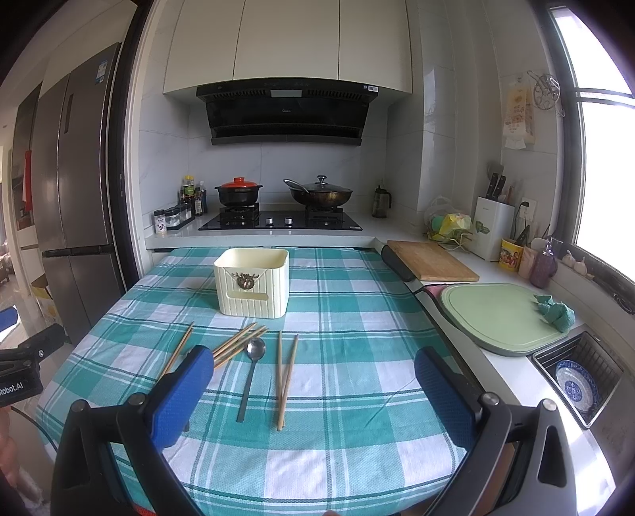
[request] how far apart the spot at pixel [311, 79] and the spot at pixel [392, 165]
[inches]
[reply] 26.8
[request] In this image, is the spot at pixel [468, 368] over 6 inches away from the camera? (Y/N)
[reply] Y
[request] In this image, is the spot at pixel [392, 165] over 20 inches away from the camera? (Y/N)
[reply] Y
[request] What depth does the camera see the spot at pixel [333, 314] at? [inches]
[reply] 22.6
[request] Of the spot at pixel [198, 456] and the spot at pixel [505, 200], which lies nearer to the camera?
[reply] spot at pixel [198, 456]
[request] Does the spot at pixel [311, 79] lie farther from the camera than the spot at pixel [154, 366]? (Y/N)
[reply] Y
